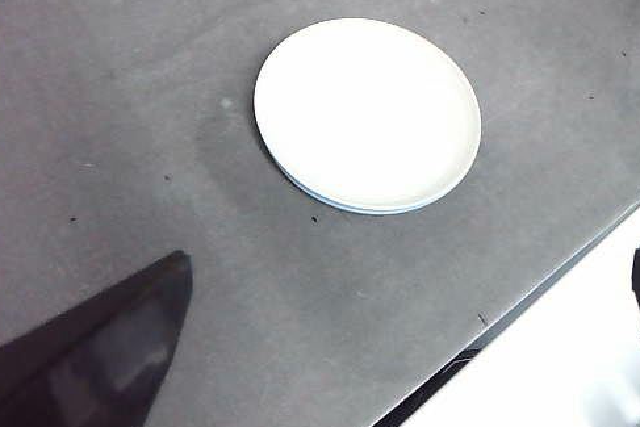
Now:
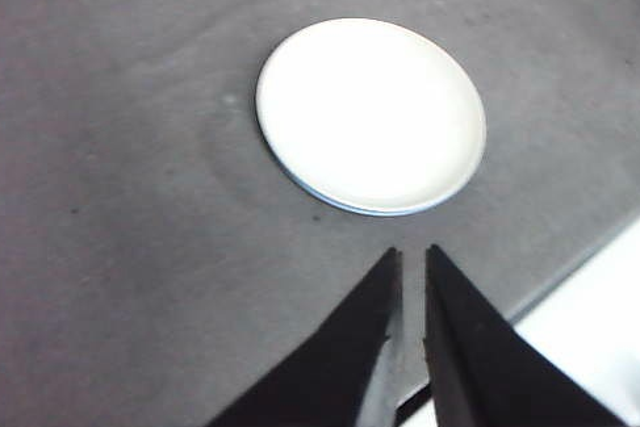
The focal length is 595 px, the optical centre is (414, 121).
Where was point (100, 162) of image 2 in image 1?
[98, 168]
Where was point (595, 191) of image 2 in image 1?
[594, 184]
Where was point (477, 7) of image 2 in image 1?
[472, 4]
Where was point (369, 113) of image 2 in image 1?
[366, 113]
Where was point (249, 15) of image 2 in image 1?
[243, 18]
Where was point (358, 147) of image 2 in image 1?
[355, 147]
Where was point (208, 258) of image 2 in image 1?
[207, 261]
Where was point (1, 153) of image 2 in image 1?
[0, 162]
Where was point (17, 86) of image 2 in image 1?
[15, 95]
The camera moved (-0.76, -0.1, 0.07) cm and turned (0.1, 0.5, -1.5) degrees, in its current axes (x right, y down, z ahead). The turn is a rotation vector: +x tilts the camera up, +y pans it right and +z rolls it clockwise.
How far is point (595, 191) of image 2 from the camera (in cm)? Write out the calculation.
In image 1: (594, 184)
Lens distortion: small
With the camera's turn undone = (594, 184) rotated by (-0.1, -0.5, 1.5) degrees = (587, 189)
Disparity in x = 587 - 595 = -8 px, too small to triangulate
Depth by eye ≈ 56.9 cm
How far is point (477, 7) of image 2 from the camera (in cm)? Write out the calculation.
In image 1: (472, 4)
Lens distortion: small
With the camera's turn undone = (472, 4) rotated by (-0.1, -0.5, 1.5) degrees = (470, 7)
Disparity in x = 470 - 477 = -7 px, too small to triangulate
Depth by eye ≈ 65.5 cm
